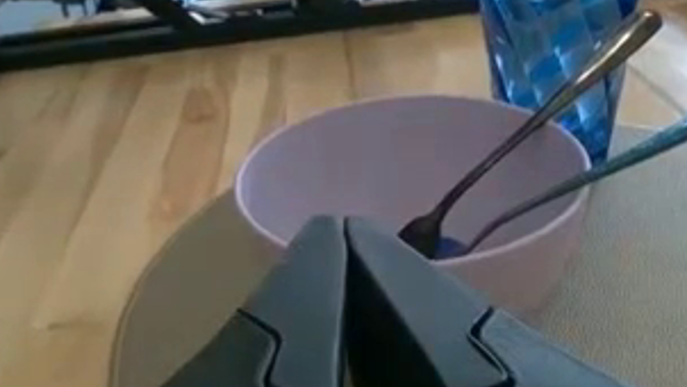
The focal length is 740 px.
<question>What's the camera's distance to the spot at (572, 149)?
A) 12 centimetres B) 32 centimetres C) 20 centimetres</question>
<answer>B</answer>
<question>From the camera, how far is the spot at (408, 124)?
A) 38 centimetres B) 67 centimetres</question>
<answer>A</answer>
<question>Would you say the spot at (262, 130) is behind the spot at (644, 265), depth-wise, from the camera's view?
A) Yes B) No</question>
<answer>A</answer>
